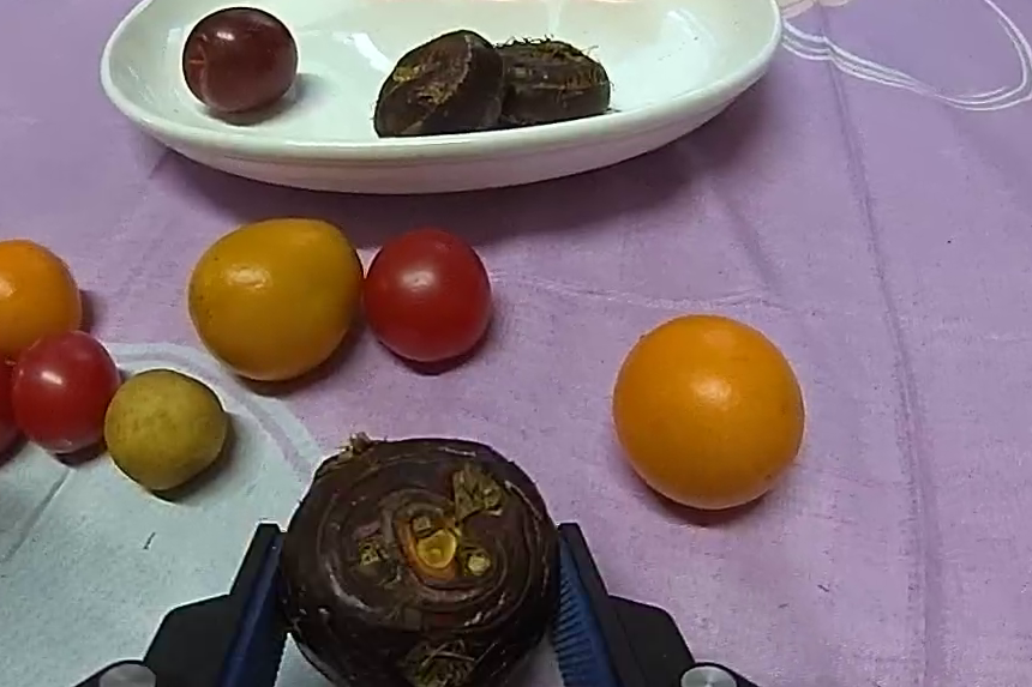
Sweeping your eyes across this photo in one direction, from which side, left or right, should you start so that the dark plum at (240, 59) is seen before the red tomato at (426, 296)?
left

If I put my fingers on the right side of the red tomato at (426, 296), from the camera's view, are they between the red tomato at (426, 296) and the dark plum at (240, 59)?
no

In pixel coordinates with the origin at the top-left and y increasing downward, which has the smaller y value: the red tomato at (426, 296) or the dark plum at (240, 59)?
the dark plum

